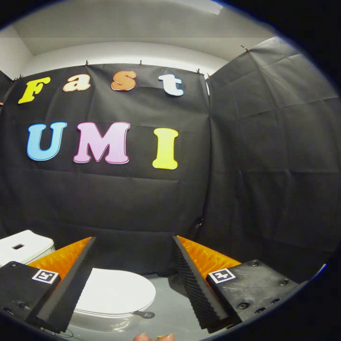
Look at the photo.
Seen from the camera, point (x=122, y=104) lies at a depth of 98.7 cm.
The camera is separated from point (x=93, y=170) by 89.2 cm.
Point (x=54, y=183) has a depth from the camera of 80.2 cm.
Point (x=183, y=98) lies at roughly 113.4 cm from the camera.
